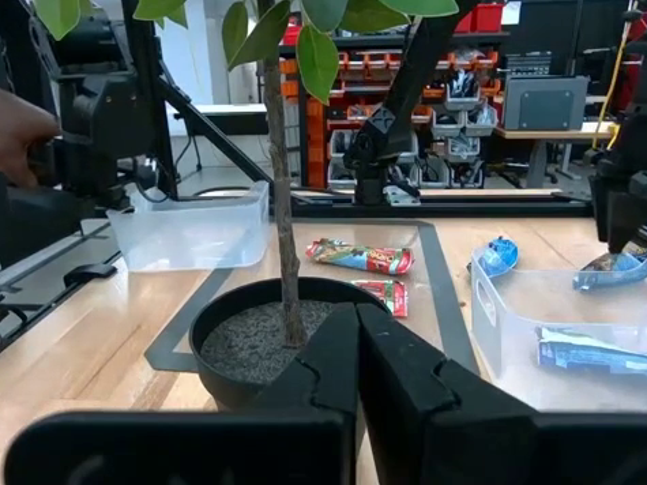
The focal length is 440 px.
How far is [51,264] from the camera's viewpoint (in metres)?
2.58

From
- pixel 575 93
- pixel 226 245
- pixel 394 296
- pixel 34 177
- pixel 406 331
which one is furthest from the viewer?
pixel 575 93

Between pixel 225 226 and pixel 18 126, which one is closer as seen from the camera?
pixel 18 126

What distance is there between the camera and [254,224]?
0.56 metres

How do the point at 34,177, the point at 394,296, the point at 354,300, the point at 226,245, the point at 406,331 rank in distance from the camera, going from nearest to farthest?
the point at 406,331, the point at 354,300, the point at 34,177, the point at 394,296, the point at 226,245

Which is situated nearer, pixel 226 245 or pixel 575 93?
pixel 226 245

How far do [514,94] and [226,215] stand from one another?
76.29 inches

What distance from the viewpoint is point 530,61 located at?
3.54 meters

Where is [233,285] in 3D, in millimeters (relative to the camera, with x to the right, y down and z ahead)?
(-107, 51, 524)

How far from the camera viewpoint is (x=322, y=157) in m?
2.51

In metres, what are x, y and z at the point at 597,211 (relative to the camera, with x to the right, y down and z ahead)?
(0.296, -0.033, 0.483)

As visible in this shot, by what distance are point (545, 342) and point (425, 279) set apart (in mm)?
229

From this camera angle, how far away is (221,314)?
28.5 centimetres

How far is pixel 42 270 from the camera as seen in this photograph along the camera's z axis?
249.7 cm

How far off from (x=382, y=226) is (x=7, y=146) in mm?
506

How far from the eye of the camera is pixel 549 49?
3.60m

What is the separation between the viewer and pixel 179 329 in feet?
1.42

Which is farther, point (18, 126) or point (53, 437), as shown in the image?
point (18, 126)

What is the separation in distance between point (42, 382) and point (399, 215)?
0.56m

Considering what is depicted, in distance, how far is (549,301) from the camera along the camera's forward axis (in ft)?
1.51

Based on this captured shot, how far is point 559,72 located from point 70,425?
437.1 cm

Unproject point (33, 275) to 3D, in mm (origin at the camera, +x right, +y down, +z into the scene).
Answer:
(-1632, 187, 2427)

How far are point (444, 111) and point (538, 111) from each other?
425mm
